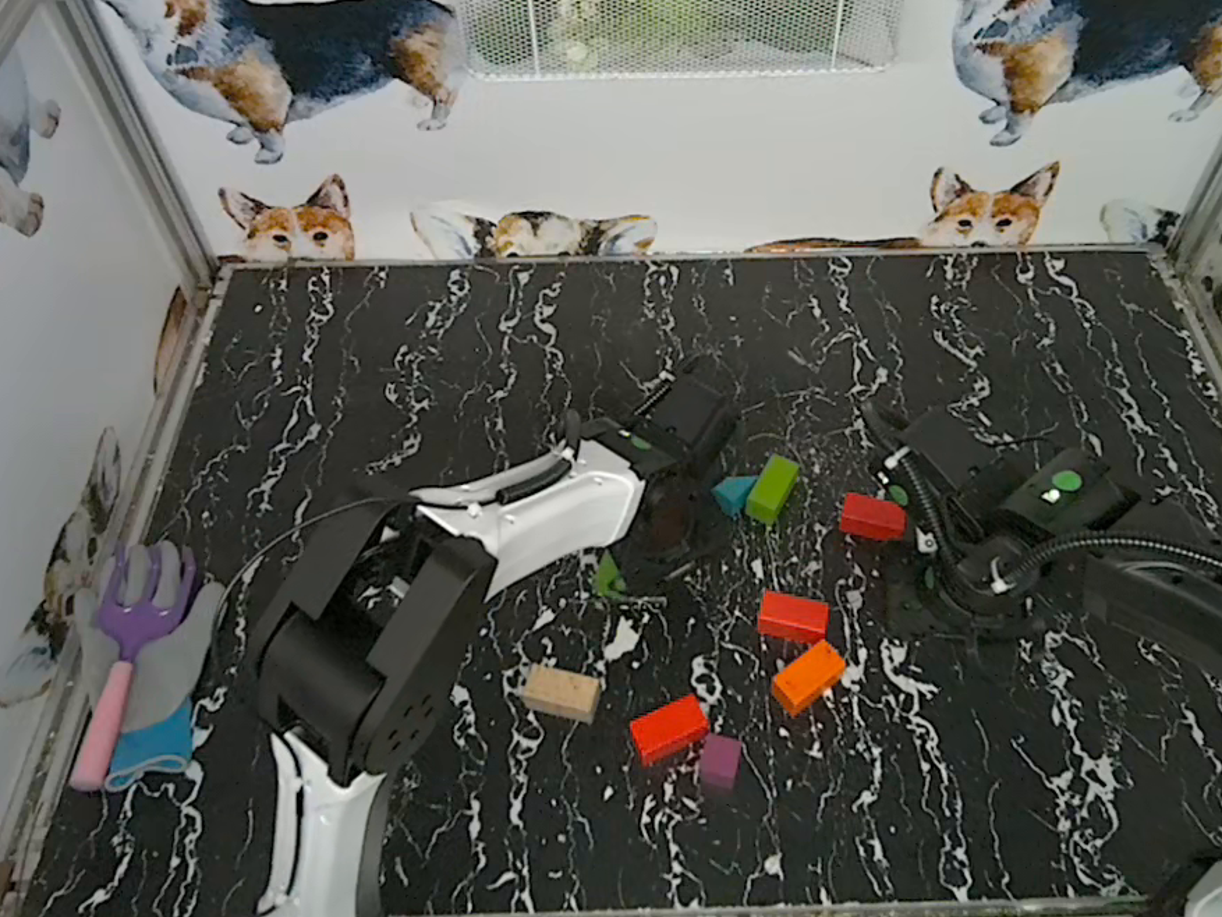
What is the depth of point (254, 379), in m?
1.138
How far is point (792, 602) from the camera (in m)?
0.961
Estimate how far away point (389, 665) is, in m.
0.512
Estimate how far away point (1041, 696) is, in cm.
90.4
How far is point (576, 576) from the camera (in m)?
0.980
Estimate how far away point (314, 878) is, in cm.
59.2
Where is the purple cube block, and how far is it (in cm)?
(723, 756), 86.2 cm
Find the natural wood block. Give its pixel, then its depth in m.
(567, 694), 0.877 m
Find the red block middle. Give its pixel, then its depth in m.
(785, 618), 0.923 m
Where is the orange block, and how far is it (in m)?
(811, 677), 0.888 m
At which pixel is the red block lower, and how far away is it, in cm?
(662, 733), 85.6 cm
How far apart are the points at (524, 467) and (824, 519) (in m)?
0.453
